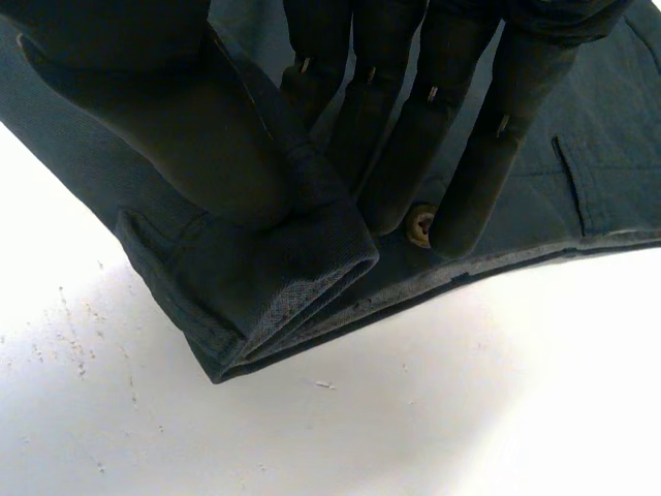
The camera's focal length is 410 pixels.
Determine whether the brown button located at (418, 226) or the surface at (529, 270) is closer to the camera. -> brown button located at (418, 226)
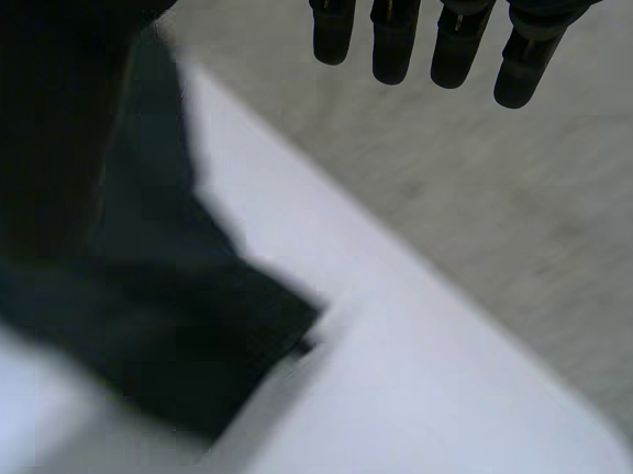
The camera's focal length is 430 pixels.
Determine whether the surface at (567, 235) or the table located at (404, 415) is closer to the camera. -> table located at (404, 415)
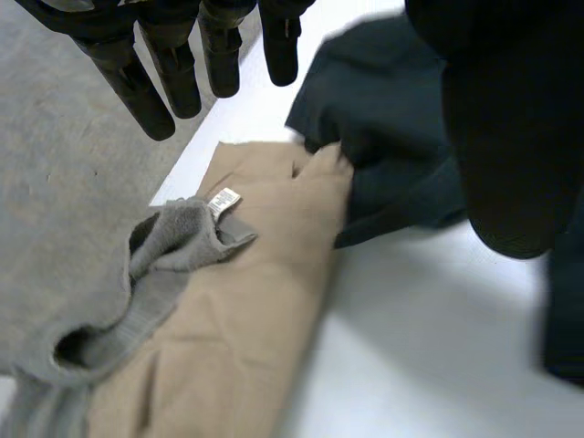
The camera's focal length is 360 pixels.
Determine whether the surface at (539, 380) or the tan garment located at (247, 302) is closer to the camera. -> surface at (539, 380)
